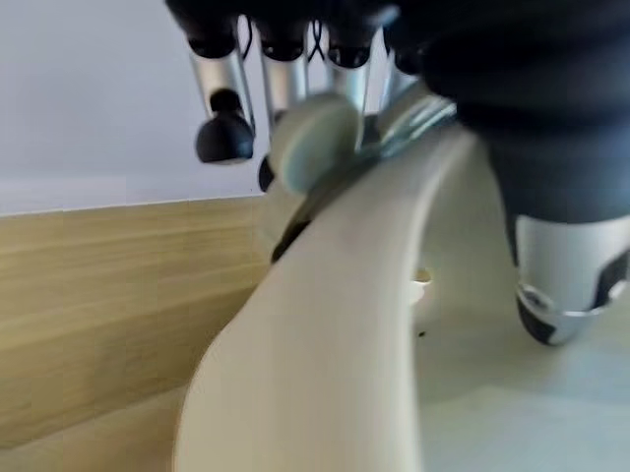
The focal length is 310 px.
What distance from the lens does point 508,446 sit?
8.8 centimetres

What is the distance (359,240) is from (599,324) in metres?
0.112

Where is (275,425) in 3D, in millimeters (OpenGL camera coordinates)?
(-10, -38, -68)

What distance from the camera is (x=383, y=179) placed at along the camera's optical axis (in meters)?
0.085

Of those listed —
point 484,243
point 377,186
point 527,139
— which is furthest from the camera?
point 484,243

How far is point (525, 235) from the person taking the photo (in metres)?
0.074

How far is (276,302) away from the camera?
0.083 meters

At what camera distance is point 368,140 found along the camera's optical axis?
0.114 m

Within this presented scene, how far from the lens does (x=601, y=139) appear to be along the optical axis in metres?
0.052

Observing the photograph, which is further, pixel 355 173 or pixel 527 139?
pixel 355 173

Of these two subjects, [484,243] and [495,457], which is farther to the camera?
[484,243]

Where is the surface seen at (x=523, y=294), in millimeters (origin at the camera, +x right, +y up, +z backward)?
(58, -12, -90)

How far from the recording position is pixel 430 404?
0.097 m

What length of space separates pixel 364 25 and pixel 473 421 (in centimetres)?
12.6

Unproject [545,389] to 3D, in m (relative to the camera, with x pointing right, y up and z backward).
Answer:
(0.074, -0.045, -0.101)

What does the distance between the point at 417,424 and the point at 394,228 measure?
0.059 metres

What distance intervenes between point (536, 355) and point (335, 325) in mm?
88

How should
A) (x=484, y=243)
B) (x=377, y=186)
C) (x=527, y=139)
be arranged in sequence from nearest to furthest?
(x=527, y=139), (x=377, y=186), (x=484, y=243)

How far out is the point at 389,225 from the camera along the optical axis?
7.5 centimetres

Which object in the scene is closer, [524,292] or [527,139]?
[527,139]

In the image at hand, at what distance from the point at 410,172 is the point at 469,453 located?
80 millimetres

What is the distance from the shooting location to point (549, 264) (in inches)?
3.00

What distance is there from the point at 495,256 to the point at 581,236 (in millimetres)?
53
